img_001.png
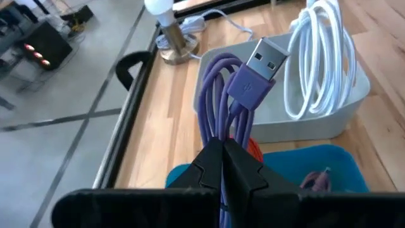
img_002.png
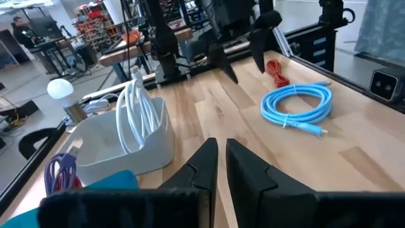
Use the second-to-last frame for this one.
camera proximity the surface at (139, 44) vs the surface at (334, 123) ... the surface at (334, 123)
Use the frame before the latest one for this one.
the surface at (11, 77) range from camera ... 9.7 feet
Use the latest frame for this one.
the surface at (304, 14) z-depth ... 10.4 feet
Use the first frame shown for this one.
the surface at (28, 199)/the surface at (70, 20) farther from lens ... the surface at (70, 20)
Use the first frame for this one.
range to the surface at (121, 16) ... 11.4 feet
